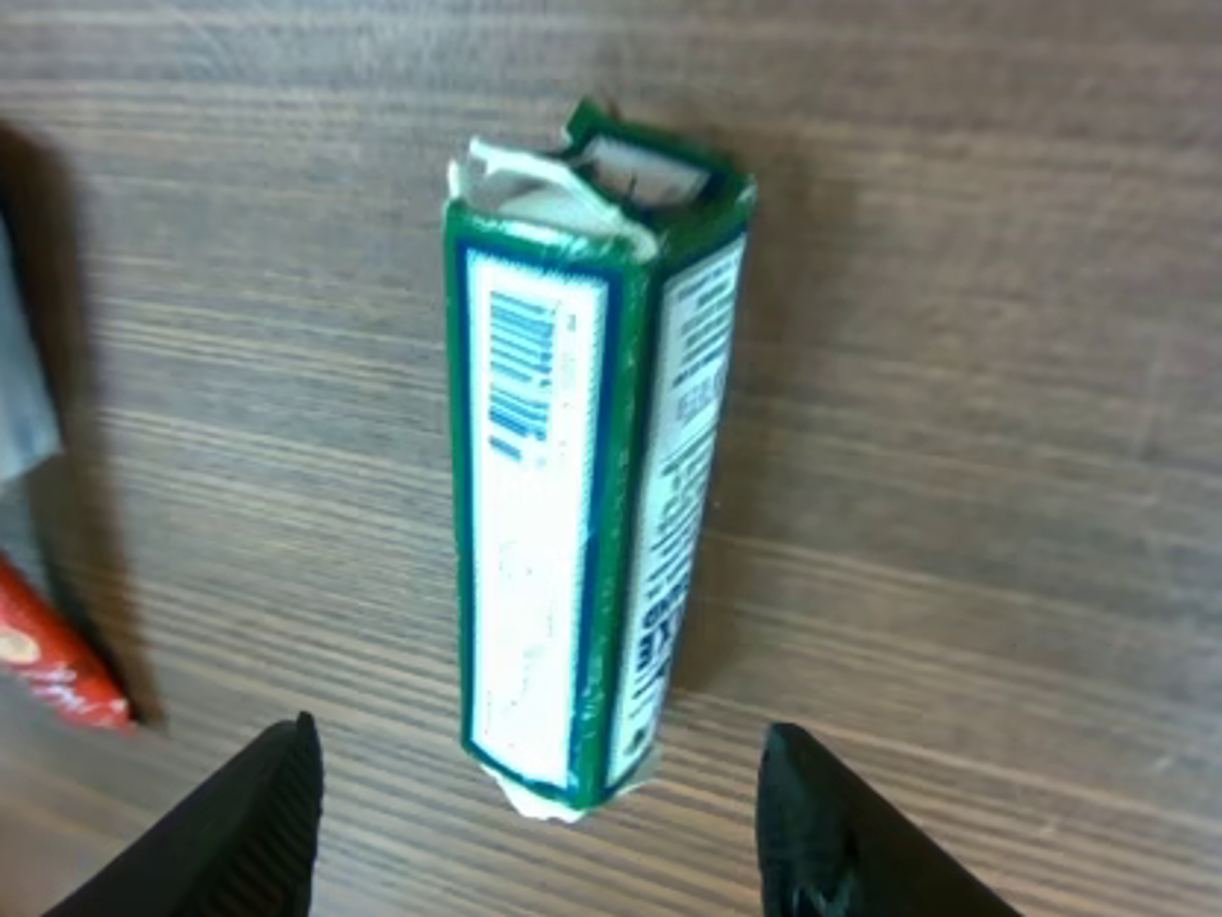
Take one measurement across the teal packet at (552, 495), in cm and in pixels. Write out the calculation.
Actual size ≈ 10.3 cm
Edges: (505, 787), (613, 117)
Size in the image = √((613 - 505)² + (787 - 117)²) = 679 px
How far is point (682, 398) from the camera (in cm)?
11.5
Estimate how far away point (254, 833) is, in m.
0.074
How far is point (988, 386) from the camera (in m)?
0.125
